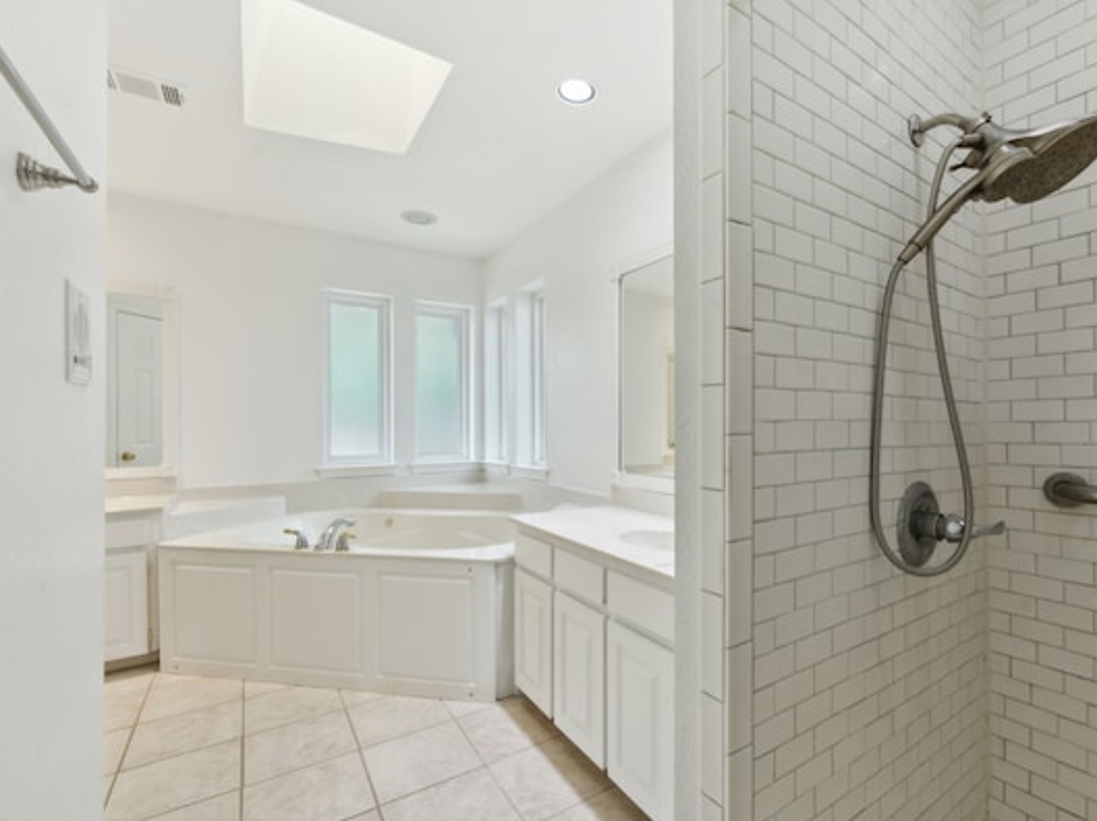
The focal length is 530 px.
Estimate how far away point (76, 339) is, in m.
1.021
